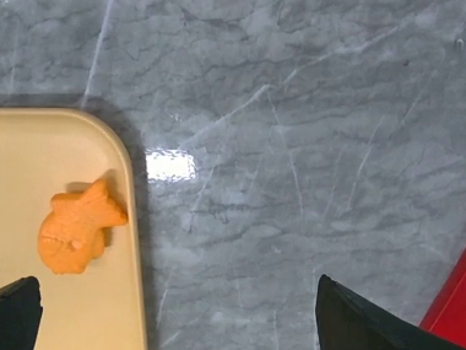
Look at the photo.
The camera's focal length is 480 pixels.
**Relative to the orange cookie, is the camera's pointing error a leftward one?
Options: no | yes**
no

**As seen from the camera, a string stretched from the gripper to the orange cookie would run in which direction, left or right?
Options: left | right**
left

